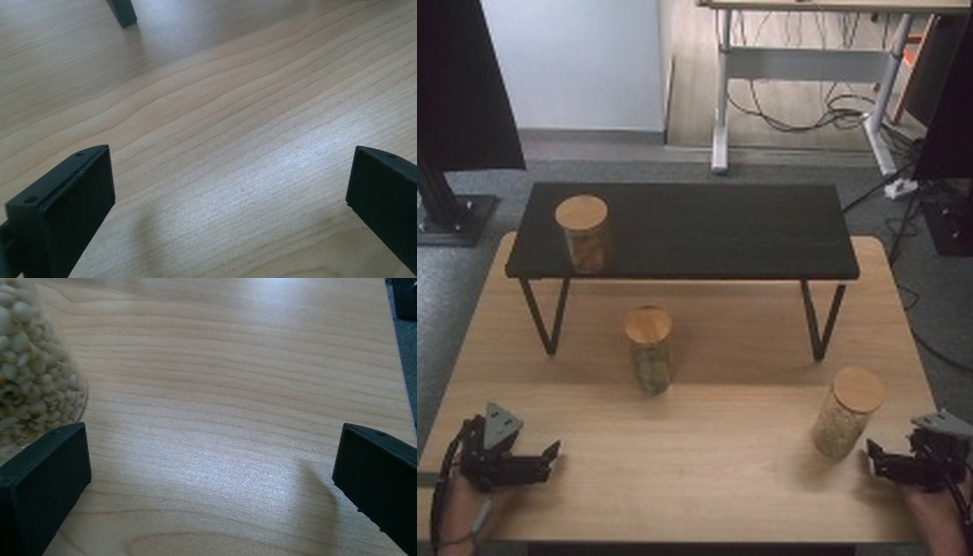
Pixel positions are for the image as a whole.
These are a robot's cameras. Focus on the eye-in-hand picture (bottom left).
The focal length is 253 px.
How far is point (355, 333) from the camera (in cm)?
14.2
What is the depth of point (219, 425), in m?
0.115
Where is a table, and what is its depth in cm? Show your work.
Pixel: (245, 394)
Edges: (83, 417), (410, 417)
Span in pixels = 410 - 83 = 327 px
True span ~ 15.2 cm
Distance from the camera = focal length * true span / span in pixels = 253 * 15.2 / 327 = 11.8 cm
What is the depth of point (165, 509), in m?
0.098
